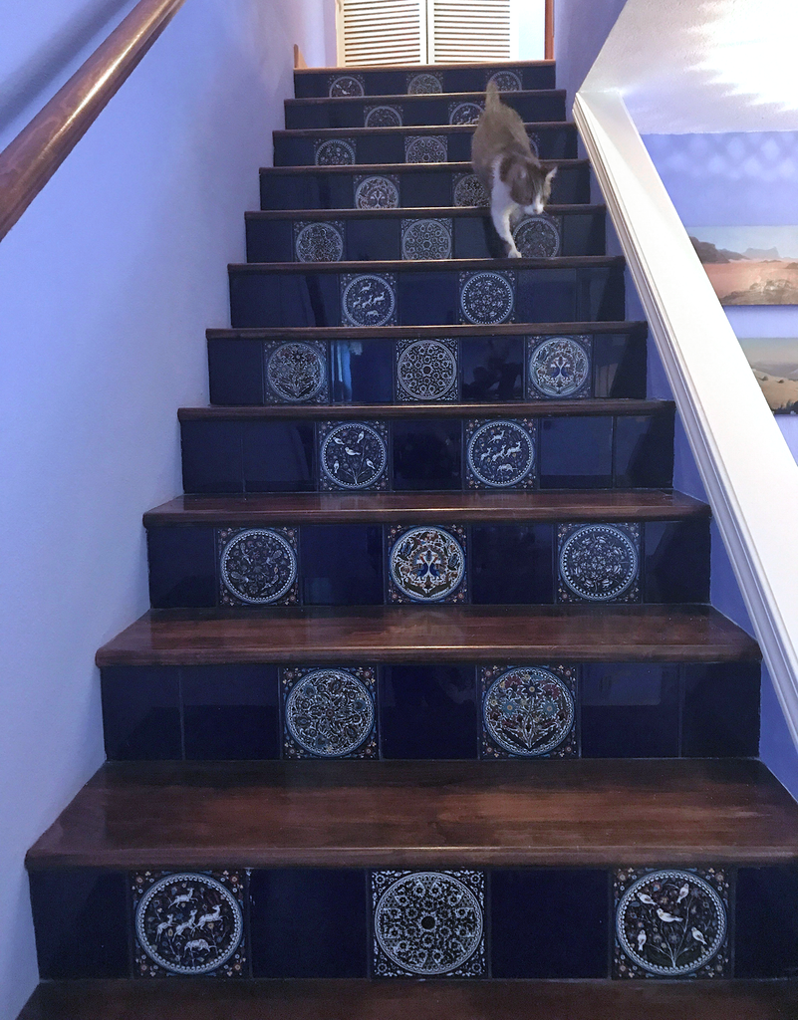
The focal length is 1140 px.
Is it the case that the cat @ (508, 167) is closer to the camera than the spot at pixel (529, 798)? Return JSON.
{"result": false}
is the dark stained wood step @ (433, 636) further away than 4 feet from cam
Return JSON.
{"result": true}
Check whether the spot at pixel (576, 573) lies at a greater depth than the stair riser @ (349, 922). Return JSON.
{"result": true}
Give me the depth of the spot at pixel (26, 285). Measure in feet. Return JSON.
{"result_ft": 5.0}
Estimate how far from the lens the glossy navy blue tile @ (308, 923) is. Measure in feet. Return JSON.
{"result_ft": 5.0}
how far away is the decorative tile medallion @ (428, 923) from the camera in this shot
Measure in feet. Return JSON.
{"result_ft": 5.0}
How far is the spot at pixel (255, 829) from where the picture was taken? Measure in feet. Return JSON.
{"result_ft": 5.1}
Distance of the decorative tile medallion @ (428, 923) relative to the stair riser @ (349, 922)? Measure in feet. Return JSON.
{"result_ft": 0.4}
